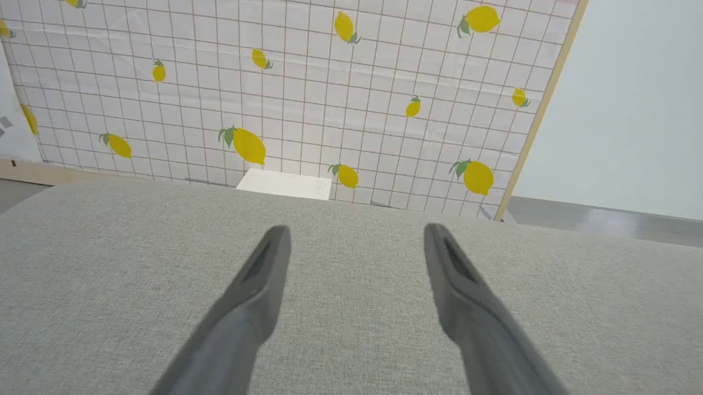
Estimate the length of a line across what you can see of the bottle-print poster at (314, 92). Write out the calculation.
True size ≈ 124.2 cm
Opposite edges: (18, 92), (544, 92)
Size in the image = 544 - 18 = 526 px
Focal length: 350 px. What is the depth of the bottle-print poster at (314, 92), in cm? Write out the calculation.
Distance from the camera = focal length · true size / size in the image = 350 · 124.2 / 526 = 82.6 cm
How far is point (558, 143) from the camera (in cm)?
100.5
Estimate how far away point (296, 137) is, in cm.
85.6
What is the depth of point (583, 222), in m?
1.133
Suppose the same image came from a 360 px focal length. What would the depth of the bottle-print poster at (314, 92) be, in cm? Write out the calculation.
Distance from the camera = focal length · true size / size in the image = 360 · 124.2 / 526 = 85.0 cm
